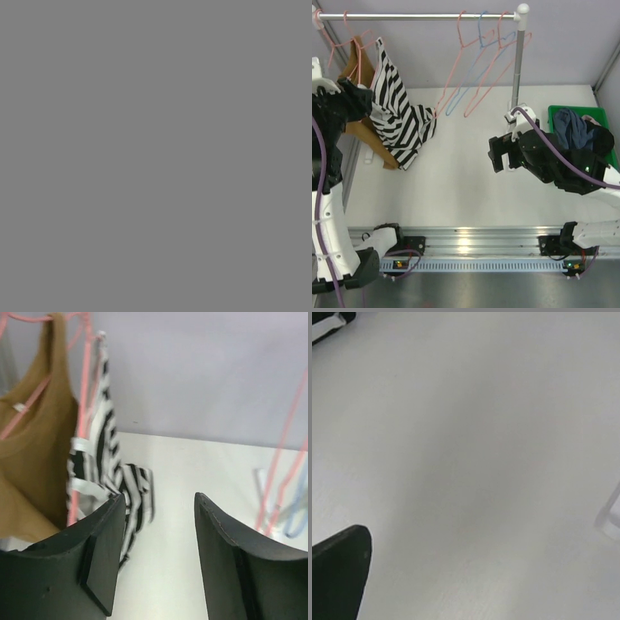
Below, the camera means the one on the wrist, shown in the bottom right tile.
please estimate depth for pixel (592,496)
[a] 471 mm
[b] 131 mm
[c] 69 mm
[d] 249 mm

[a] 471 mm

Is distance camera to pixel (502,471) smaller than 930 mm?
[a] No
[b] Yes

[b] Yes

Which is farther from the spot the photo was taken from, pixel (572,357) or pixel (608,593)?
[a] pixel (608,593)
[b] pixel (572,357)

[b] pixel (572,357)

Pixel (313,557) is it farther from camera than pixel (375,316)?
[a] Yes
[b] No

[b] No

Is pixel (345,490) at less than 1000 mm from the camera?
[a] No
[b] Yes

[b] Yes

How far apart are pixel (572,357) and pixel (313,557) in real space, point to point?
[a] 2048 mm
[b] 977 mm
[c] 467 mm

[c] 467 mm

